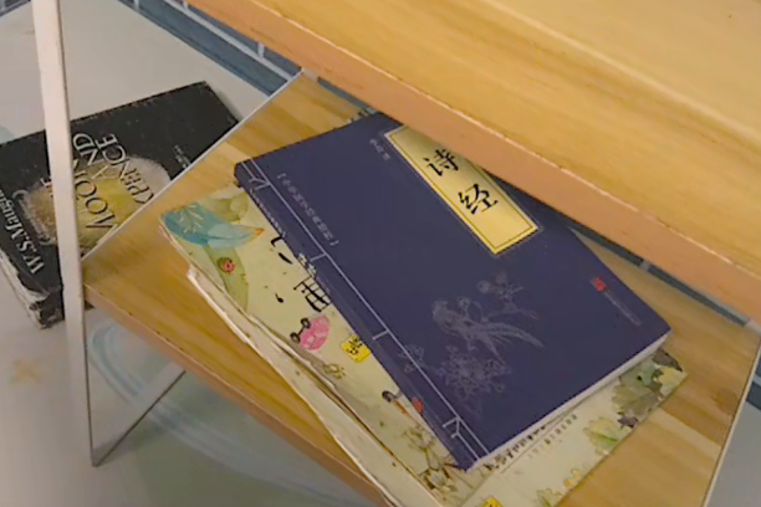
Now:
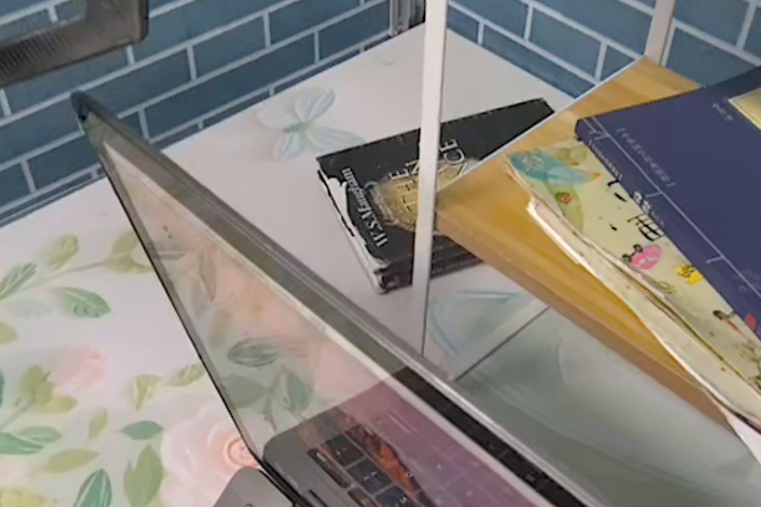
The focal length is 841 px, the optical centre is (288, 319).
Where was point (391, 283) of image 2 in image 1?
[49, 318]
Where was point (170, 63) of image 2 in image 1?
out of view
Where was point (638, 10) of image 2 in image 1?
out of view
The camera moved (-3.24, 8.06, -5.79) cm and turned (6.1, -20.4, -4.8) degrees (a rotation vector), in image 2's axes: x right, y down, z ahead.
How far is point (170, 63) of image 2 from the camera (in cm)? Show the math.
Match in image 1: out of view, so can't triangulate
Depth by eye ≈ 82.9 cm
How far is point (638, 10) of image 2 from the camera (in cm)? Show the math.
Match in image 1: out of view, so can't triangulate
Depth by eye ≈ 73.9 cm
